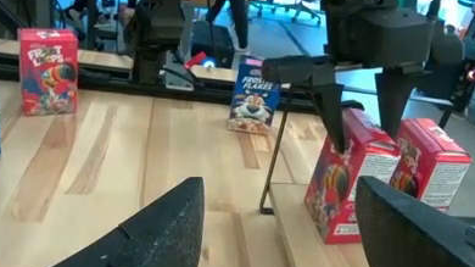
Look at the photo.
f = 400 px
1. Which way should the wrist camera pan, right or left, to bring the red cereal box at (434,165) to the middle of the image?
(A) right
(B) left
(A)
2. Which side edge of the image is the red cereal box at (434,165) close to, left or right?
(A) right
(B) left
(A)
